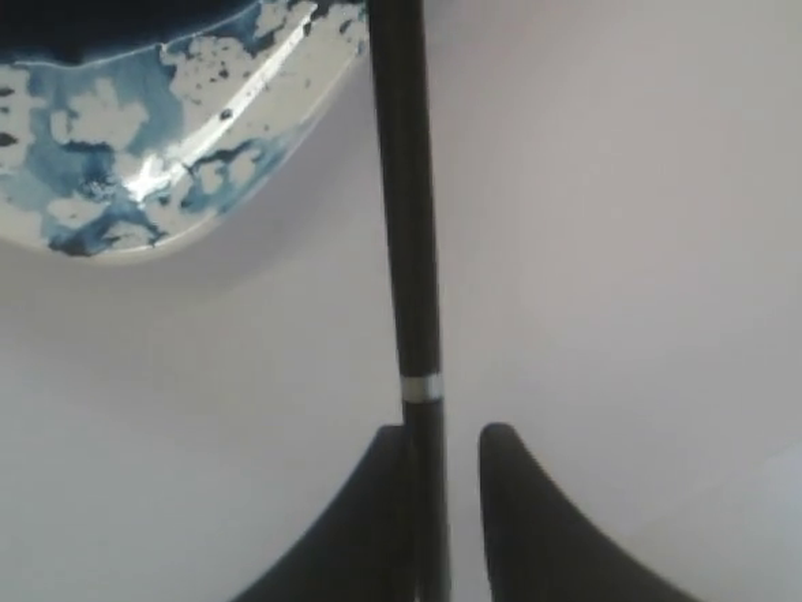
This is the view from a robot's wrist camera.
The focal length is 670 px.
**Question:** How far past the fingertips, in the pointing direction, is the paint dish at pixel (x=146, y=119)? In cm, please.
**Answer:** Roughly 5.4 cm ahead of the tips.

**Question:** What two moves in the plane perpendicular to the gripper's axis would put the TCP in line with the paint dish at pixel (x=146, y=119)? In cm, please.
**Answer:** To center the paint dish at pixel (x=146, y=119) on the tool axis, the gripper moves 6.5 cm left and 5.8 cm up.

